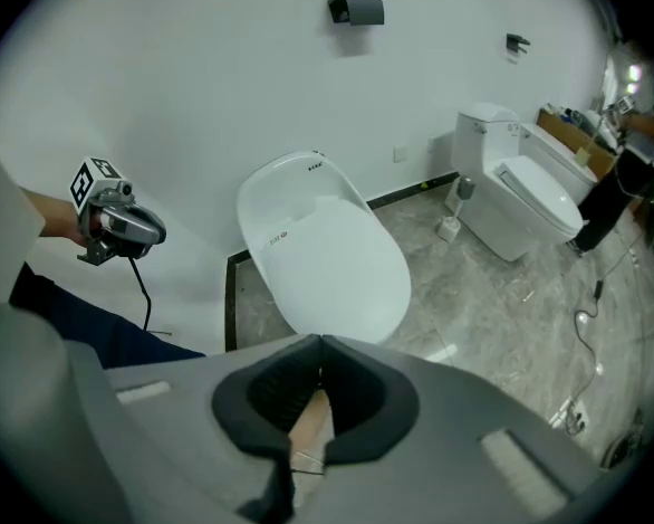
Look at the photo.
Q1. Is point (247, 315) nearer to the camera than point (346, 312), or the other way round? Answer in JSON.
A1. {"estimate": "point (346, 312)"}

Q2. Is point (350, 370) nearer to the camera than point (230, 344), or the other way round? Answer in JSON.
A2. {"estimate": "point (350, 370)"}

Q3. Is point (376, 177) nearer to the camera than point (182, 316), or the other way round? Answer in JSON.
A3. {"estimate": "point (182, 316)"}

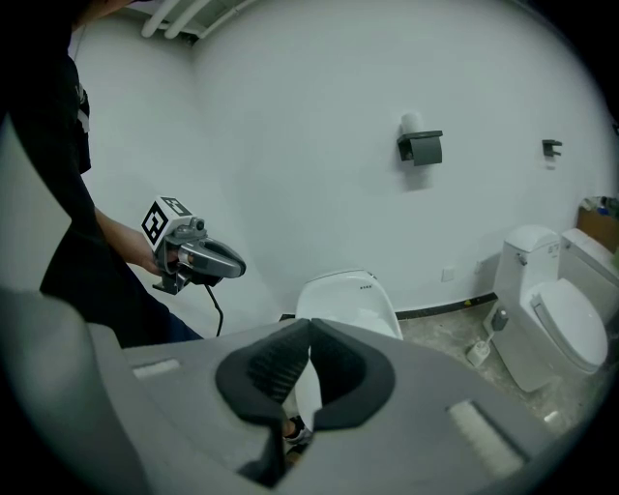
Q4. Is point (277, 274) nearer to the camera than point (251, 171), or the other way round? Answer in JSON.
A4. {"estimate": "point (251, 171)"}

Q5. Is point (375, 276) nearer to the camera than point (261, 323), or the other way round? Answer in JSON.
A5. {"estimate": "point (375, 276)"}

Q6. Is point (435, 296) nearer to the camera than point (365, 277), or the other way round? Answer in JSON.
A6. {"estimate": "point (365, 277)"}

